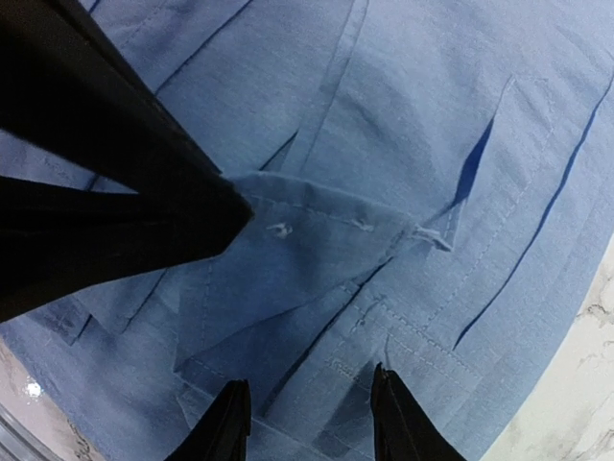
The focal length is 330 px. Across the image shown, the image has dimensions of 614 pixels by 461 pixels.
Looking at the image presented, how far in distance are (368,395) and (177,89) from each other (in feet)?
0.406

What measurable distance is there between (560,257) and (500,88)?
6.8 centimetres

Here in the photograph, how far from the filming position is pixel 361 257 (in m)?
0.097

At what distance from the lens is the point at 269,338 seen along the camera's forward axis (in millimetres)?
102

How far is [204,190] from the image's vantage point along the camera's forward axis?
0.060 metres

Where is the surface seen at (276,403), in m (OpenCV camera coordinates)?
(-0.008, 0.059, 0.101)

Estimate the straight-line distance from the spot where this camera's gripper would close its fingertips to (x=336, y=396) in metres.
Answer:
0.016

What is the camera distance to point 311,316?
0.334 ft

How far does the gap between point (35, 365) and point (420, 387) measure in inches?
6.61

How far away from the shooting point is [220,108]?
4.04 inches

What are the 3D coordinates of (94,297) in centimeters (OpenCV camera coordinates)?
(-7.4, 2.5, 10.2)

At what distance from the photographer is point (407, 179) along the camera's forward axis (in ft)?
0.329

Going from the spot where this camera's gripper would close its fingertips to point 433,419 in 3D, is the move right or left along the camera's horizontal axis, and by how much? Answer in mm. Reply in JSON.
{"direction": "right", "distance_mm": 48}

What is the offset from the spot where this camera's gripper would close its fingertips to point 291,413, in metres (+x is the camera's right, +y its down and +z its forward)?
(-0.004, 0.012, 0.009)

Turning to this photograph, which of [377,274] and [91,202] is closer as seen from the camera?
[91,202]

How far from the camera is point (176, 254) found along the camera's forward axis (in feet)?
0.230

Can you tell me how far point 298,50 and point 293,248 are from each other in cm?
6.6

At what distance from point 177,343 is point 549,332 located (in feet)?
0.461

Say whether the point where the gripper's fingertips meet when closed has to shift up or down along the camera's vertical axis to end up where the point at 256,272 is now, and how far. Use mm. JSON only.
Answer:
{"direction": "up", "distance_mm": 39}

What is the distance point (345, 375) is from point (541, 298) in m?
0.080

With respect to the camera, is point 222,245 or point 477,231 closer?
point 222,245

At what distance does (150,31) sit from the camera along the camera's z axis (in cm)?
10.0

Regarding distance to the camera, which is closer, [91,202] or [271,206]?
[91,202]

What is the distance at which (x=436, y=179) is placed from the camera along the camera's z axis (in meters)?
0.100

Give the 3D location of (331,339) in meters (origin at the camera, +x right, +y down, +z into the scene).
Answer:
(0.010, 0.036, 0.102)
